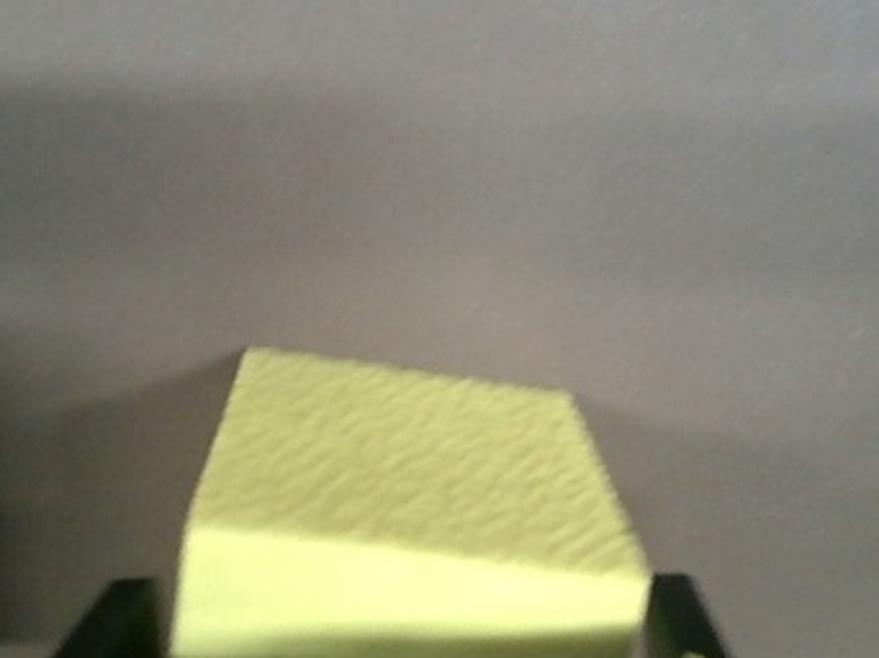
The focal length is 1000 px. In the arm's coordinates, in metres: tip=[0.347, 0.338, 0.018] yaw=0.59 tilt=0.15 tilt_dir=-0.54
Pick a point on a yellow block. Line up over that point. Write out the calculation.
Yellow block: at (415, 584)
Spot straight below the gripper: (403, 602)
Gap right in the picture: about 0.001 m
Gap up in the picture: about 0.027 m
Picture right, in the arm's axes = (cos(yaw), sin(yaw)) = (cos(0.59), sin(0.59)) = (0.831, 0.556)
Picture up, in the arm's axes = (-sin(yaw), cos(yaw)) = (-0.556, 0.831)
Move = gap right * picture right + gap up * picture up = 0.001 * (0.831, 0.556) + 0.027 * (-0.556, 0.831) = (-0.014, 0.023) m
New position = tip + move = (0.347, 0.338) + (-0.014, 0.023) = (0.333, 0.361) m
Distance to move = sqrt((-0.014)^2 + 0.023^2) = 0.027 m
Lined up before the move (within 0.02 m)? 0.027 >= 0.02, so no
